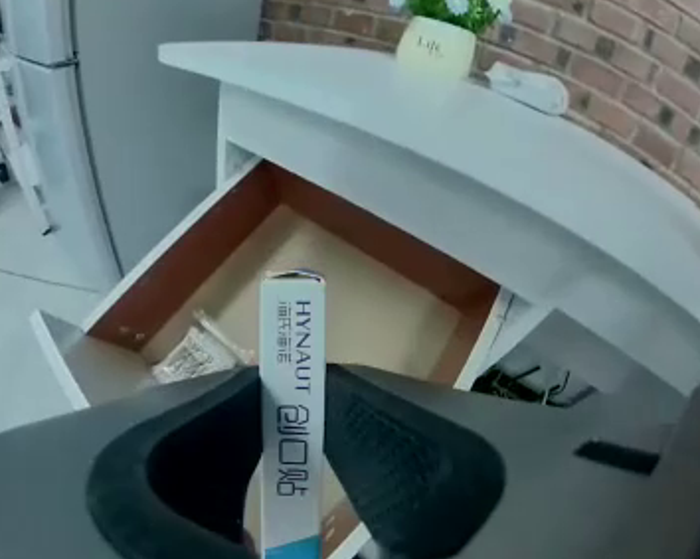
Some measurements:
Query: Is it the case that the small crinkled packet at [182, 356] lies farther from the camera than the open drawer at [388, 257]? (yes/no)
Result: No
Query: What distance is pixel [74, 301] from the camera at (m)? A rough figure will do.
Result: 0.67
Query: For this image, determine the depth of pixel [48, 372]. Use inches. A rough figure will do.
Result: 21
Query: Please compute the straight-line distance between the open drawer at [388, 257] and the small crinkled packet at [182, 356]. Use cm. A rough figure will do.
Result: 26
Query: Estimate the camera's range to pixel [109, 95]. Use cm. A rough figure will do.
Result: 37
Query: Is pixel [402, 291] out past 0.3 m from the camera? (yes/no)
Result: Yes
